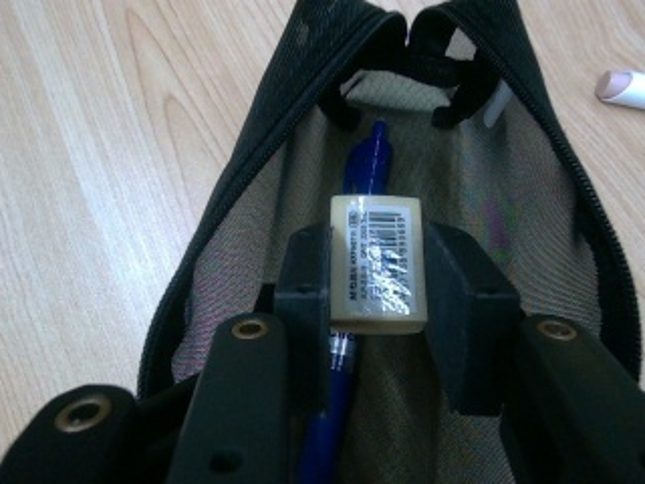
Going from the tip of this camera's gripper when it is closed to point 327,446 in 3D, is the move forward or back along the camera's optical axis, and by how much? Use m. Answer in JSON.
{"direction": "forward", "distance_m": 0.030}

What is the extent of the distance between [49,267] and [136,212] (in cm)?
3.8

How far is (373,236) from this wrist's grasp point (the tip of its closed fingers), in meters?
0.01

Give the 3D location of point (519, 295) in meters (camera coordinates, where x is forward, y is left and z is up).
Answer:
(0.073, -0.033, -0.009)

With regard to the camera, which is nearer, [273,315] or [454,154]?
[273,315]

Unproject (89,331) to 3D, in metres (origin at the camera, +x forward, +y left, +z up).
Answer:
(0.163, 0.086, -0.033)

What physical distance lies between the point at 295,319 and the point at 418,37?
4.29 inches

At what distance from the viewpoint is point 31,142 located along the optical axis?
7.28 inches

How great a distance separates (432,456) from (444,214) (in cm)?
8.6

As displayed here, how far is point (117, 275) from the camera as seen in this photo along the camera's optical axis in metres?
0.17

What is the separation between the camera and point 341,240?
0.343ft

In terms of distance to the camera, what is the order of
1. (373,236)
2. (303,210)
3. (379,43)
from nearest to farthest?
(373,236) < (379,43) < (303,210)

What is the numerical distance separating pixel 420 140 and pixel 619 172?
3.11 inches

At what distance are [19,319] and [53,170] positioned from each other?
6.0 centimetres

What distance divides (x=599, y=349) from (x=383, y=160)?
112 mm

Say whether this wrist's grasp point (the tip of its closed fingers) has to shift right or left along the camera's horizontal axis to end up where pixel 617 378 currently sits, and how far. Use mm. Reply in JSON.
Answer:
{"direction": "right", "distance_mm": 28}

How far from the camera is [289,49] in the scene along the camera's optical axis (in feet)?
0.39

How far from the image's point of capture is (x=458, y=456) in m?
0.14

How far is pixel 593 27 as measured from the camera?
18.5cm

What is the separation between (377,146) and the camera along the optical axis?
164 millimetres

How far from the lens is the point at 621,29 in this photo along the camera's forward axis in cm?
18.4

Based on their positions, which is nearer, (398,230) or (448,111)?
(398,230)

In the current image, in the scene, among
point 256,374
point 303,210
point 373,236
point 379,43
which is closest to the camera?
point 256,374

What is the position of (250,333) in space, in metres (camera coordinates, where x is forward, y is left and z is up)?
(0.073, 0.012, -0.015)

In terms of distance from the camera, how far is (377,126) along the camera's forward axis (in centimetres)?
16.6

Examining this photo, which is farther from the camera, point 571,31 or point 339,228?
point 571,31

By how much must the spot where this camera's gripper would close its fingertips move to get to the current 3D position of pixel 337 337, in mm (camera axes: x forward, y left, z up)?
(35, 7, -26)
